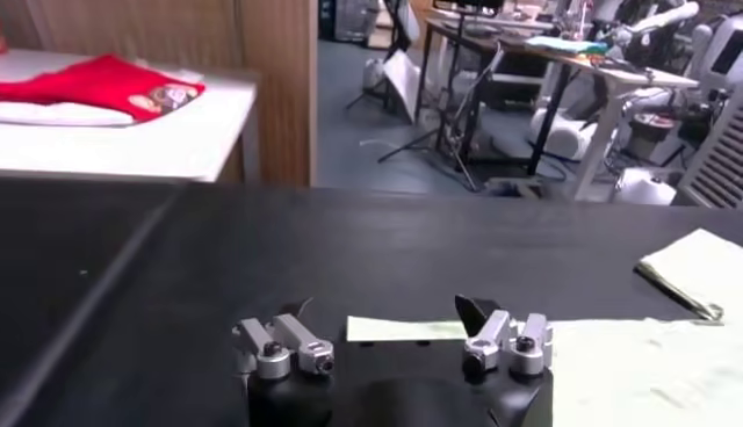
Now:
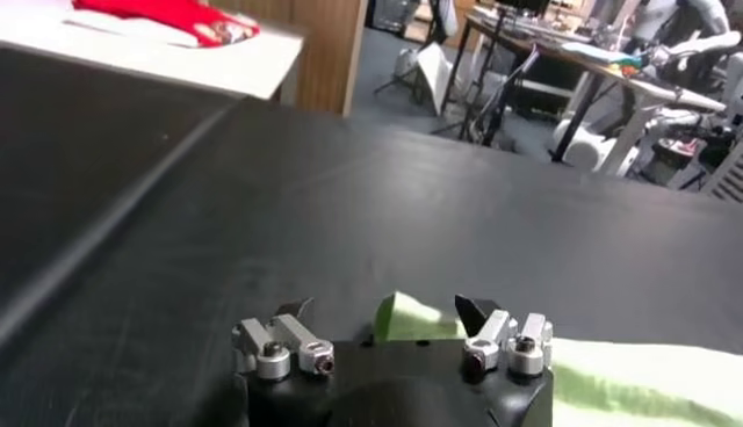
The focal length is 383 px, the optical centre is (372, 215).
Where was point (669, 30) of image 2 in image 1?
[628, 7]
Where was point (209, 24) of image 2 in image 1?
[146, 94]
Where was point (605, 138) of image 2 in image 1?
[583, 124]
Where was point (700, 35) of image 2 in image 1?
[659, 9]
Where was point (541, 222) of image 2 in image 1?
[538, 292]
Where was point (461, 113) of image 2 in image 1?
[436, 118]
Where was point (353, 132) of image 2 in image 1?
[313, 209]
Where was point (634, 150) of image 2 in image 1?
[613, 132]
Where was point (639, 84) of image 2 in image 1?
[609, 72]
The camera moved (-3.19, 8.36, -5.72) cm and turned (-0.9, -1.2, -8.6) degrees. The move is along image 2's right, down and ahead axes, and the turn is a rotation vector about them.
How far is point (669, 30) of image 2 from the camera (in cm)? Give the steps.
Match in image 1: (628, 7)
Lens distortion: small
Corrected for the turn = (628, 7) rotated by (0.9, 1.2, 8.6) degrees = (671, 38)
Shift in y = 38 - 30 = 8 px, too small to triangulate
Estimated depth ≈ 238.8 cm
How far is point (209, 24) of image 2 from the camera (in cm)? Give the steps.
Match in image 1: (146, 94)
Lens distortion: small
Corrected for the turn = (146, 94) rotated by (0.9, 1.2, 8.6) degrees = (176, 57)
Shift in x = 176 - 209 = -33 px
Pixels from centre = 176 - 372 = -196 px
Depth = (focal length · move right - pixels from centre · move ahead) / shift = (383 · (-3.19) - (-196) · (-5.72)) / (-33) = (-1221.77 - 1121.12) / (-33) = -2342.89 / (-33) = 71.0 cm
